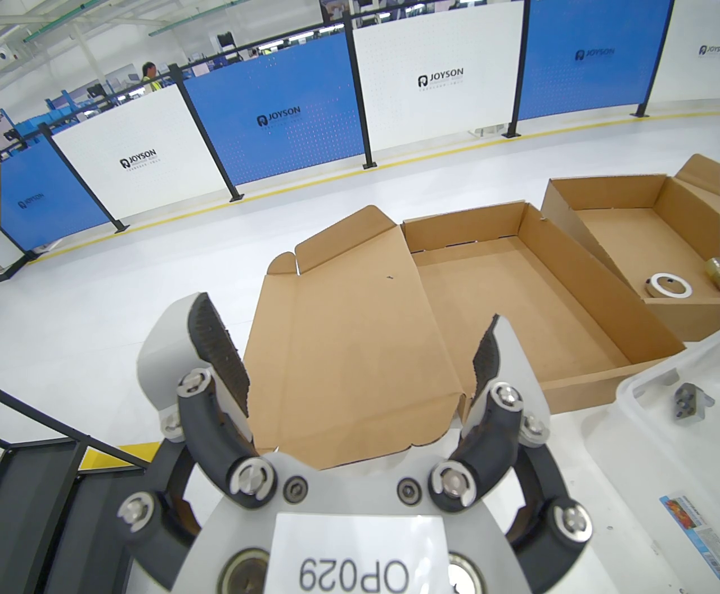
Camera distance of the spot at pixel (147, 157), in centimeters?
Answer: I'd say 250.2 centimeters.
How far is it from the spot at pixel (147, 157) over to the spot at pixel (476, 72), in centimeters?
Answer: They're about 313.7 centimeters apart.
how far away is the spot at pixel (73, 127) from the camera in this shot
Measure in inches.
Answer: Estimated at 86.4 inches.
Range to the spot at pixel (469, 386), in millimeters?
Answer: About 304 millimeters.
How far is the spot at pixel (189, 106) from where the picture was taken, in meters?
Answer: It's 2.277 meters away.
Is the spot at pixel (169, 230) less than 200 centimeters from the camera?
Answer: Nope
